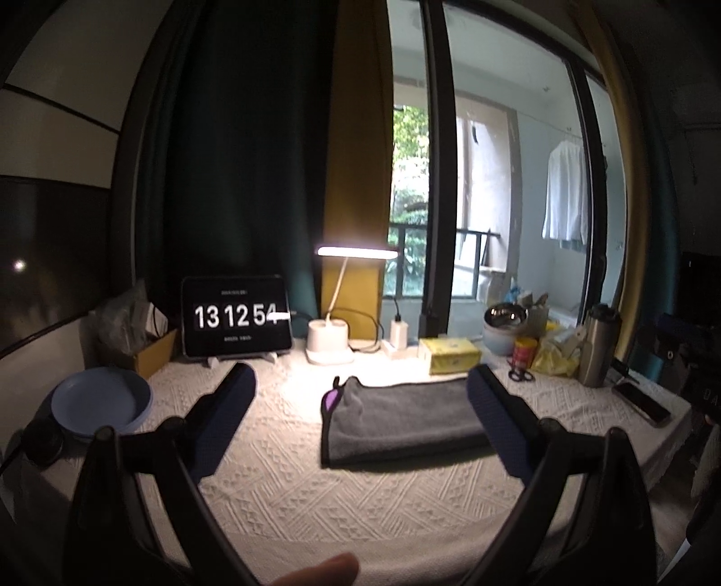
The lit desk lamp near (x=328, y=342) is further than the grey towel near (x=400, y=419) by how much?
About 23.4 cm.
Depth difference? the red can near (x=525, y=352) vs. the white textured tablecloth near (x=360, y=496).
29.2 cm.
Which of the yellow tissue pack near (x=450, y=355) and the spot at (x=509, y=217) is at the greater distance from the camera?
It's the spot at (x=509, y=217).
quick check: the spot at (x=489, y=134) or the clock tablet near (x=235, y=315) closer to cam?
The clock tablet near (x=235, y=315).
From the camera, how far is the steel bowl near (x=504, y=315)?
The camera is 65.1 cm from the steel bowl near (x=504, y=315).
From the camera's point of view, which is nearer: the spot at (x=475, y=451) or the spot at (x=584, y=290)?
The spot at (x=475, y=451) is closer.
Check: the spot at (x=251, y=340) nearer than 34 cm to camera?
no
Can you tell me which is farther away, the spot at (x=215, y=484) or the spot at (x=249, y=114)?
Farther: the spot at (x=249, y=114)
